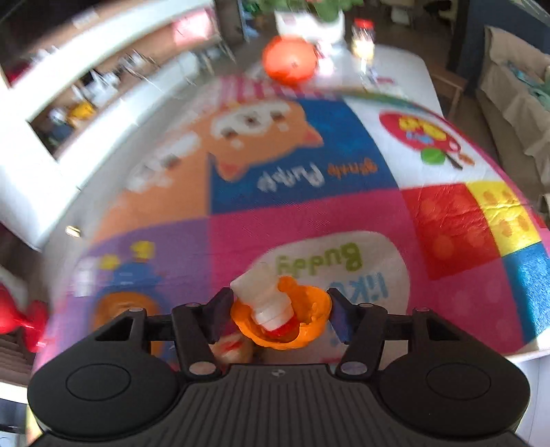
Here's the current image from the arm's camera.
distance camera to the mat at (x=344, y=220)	23.2 cm.
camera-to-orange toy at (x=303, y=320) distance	12.2 cm.
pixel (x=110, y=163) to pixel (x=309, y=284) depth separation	101.9 cm.
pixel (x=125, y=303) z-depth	20.6 cm.
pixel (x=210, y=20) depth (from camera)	155.0 cm.
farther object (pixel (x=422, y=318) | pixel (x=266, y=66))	Pixel (x=266, y=66).
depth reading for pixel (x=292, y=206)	24.2 cm.
